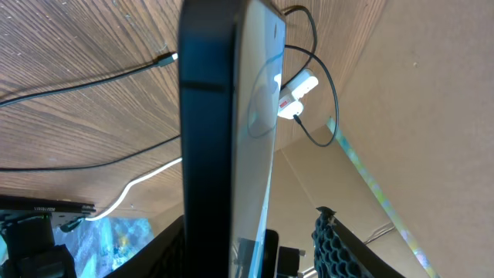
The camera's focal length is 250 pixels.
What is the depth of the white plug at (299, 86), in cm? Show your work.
Physical span ≈ 11.0 cm
Opposite edges: (283, 116), (309, 70)
Span in pixels = √((309 − 283)² + (116 − 70)²) = 53 px
Distance = focal length × physical span / span in pixels = 250 × 11.0 / 53 = 51.9 cm
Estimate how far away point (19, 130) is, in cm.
31.1
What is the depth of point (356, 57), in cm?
60.1
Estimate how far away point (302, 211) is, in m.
0.941
